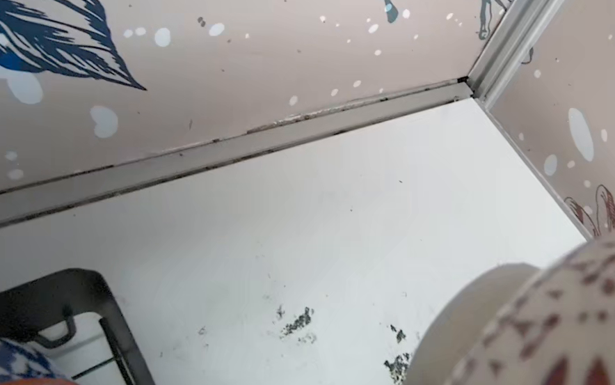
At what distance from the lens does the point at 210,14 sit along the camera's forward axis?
1.220 feet

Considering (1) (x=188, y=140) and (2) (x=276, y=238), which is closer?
(2) (x=276, y=238)

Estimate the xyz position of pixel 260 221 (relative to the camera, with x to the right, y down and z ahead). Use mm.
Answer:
(-33, 21, 407)

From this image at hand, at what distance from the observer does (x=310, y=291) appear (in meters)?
0.382

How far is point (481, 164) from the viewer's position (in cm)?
50.8

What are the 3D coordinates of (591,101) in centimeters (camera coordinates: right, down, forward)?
(34.3, -10.2, 50.2)

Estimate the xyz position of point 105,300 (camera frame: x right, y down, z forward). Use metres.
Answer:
(-0.104, 0.053, 0.296)

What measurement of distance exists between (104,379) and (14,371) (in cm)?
10.9

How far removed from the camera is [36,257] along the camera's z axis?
0.358m

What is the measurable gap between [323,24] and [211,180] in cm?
16.1

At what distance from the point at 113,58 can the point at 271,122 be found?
163 mm

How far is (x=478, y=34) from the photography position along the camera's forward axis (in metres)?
0.555

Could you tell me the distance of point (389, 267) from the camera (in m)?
0.409

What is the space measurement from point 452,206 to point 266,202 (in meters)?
0.185

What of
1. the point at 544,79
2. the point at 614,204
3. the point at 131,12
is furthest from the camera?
the point at 544,79

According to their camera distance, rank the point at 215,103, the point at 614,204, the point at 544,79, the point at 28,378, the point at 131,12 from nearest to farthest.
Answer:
1. the point at 28,378
2. the point at 131,12
3. the point at 215,103
4. the point at 614,204
5. the point at 544,79

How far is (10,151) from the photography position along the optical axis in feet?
1.261

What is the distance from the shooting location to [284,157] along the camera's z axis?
44.9 centimetres

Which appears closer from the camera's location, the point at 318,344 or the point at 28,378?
the point at 28,378

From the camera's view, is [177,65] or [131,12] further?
[177,65]

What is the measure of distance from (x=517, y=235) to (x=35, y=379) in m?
0.402

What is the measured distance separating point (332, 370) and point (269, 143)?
20.5 centimetres

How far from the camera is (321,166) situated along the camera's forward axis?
453mm
